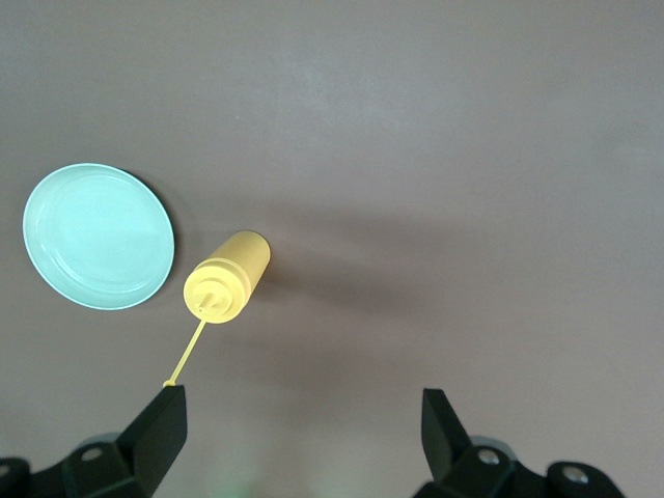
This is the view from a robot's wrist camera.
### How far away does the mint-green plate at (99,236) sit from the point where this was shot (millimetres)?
548mm.

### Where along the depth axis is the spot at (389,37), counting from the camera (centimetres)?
48.9cm.

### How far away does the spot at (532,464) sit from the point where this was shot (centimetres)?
64.7cm.

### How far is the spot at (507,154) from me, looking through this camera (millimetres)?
523mm.

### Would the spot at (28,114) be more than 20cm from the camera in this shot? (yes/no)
Yes.

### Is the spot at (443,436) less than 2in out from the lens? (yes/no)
No.

